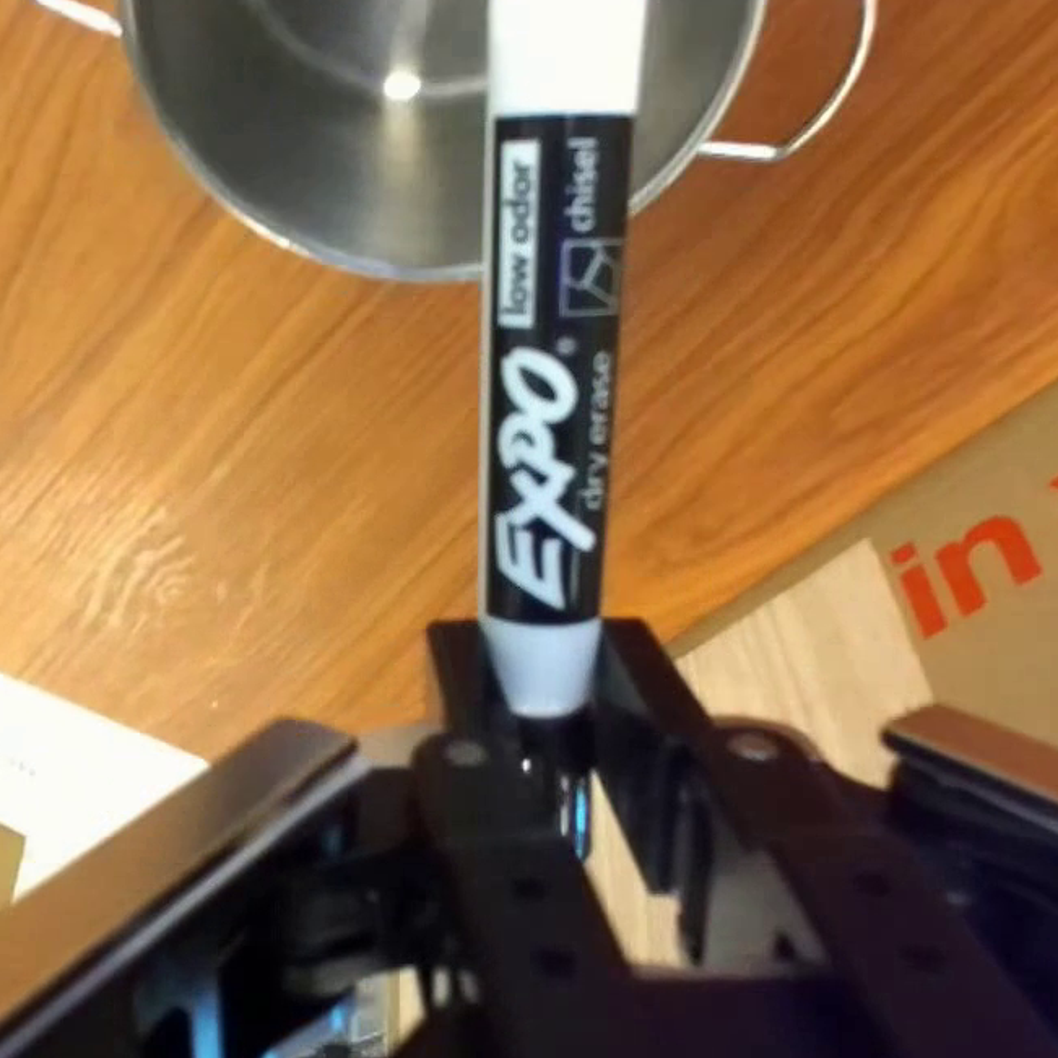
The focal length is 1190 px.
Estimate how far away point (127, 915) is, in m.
0.098
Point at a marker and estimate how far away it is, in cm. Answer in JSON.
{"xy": [553, 379], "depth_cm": 14.0}
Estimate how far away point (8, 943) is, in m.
0.096
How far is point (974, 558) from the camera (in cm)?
30.8
